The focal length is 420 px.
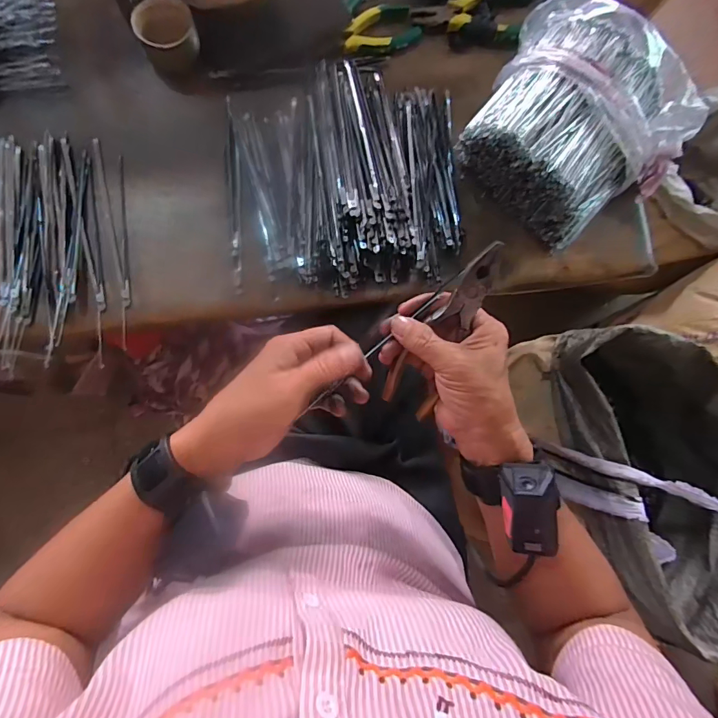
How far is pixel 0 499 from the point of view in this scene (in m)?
0.968

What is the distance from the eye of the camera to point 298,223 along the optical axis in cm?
43.7

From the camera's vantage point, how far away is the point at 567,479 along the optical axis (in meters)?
0.598

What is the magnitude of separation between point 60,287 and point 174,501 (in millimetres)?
278

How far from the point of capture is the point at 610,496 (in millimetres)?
533

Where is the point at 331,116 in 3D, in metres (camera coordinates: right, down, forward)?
(-0.032, -0.265, 0.442)

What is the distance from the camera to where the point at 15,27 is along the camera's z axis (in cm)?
41.2

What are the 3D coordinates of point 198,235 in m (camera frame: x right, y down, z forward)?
(-0.179, -0.138, 0.446)

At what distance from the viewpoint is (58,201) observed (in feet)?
1.362

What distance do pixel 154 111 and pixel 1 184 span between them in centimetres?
18.1

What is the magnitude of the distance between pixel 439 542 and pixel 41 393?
3.081 feet

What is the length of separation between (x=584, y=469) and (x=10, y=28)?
0.841 m

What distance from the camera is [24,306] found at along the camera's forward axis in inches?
15.95

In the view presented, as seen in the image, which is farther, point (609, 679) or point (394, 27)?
point (394, 27)

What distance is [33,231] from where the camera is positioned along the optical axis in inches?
16.17

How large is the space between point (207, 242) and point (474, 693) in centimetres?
43.4

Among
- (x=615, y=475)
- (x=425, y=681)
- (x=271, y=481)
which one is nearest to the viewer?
(x=425, y=681)

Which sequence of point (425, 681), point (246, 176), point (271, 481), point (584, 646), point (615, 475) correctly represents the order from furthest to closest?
point (615, 475) → point (246, 176) → point (271, 481) → point (584, 646) → point (425, 681)

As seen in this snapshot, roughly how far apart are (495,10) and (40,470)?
1277mm

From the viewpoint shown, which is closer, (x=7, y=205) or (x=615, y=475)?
(x=7, y=205)

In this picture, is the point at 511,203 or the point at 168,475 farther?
the point at 511,203

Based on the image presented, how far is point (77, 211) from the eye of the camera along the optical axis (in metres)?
0.420

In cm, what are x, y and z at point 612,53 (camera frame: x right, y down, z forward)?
(25.4, -31.1, 43.0)
